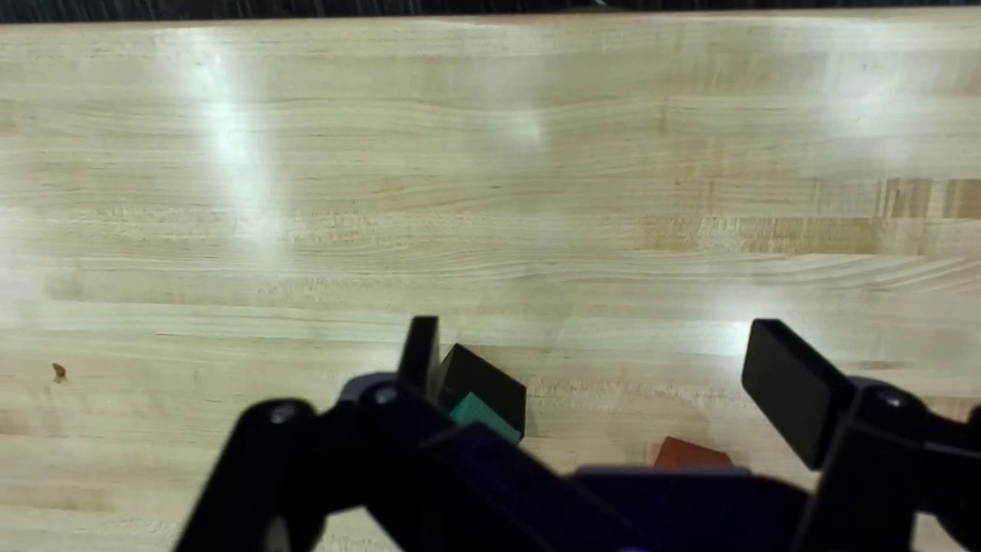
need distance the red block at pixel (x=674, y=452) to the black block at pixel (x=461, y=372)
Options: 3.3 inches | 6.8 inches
6.8 inches
